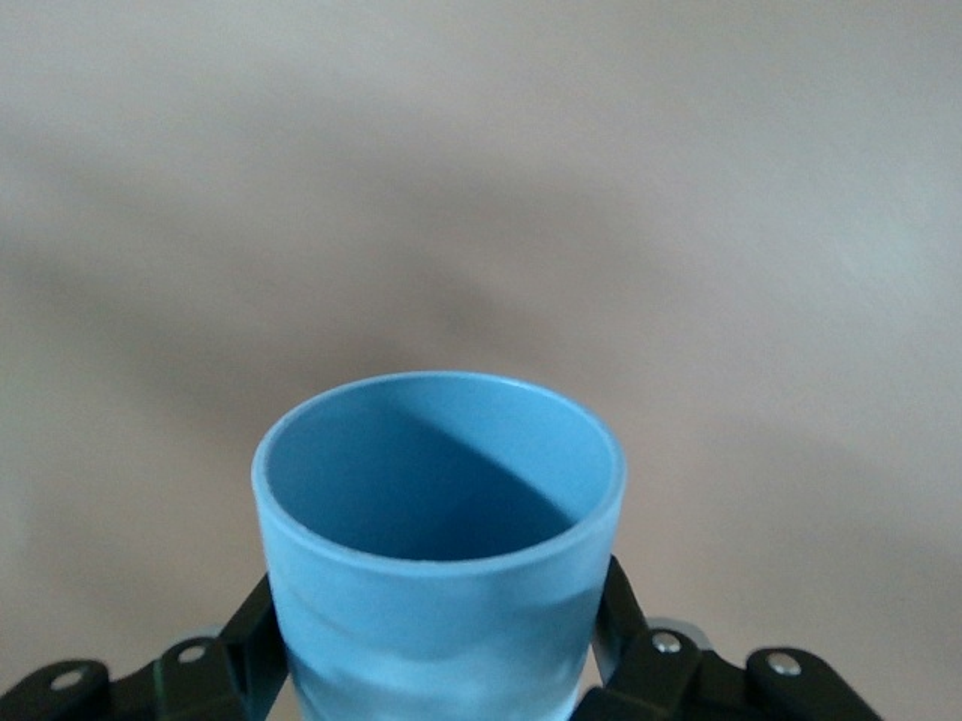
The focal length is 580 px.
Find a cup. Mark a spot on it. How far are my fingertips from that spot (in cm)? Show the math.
Where the fingertips would meet: pixel (446, 574), depth ≈ 16.4 cm
Cup: pixel (439, 506), depth ≈ 16.7 cm
Ahead = object depth - fingertip depth = 16.7 - 16.4 = 0.3 cm
Right of the fingertips ≈ -0.2 cm
Down from the fingertips ≈ -1.8 cm
Straight-line distance = sqrt(ahead^2 + right^2 + down^2) = sqrt(0.3^2 + (-0.2)^2 + (-1.8)^2) = 1.8 cm
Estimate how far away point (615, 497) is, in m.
0.11
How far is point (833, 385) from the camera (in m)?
0.31
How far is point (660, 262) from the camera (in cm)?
32.0
